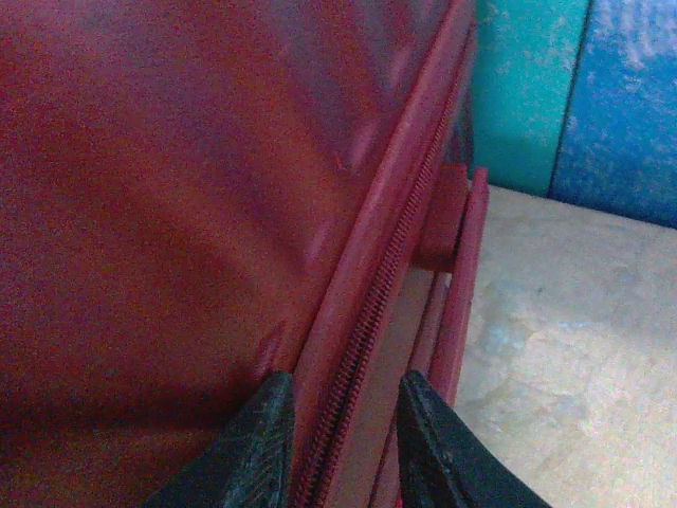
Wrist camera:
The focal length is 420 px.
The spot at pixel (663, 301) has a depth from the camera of 8 in.
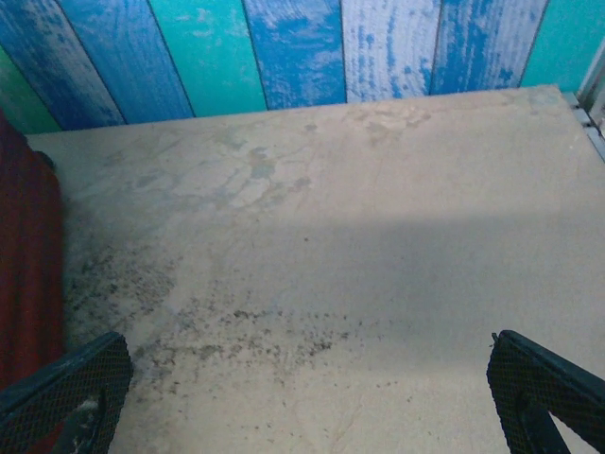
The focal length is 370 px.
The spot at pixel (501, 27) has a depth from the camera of 14 in.
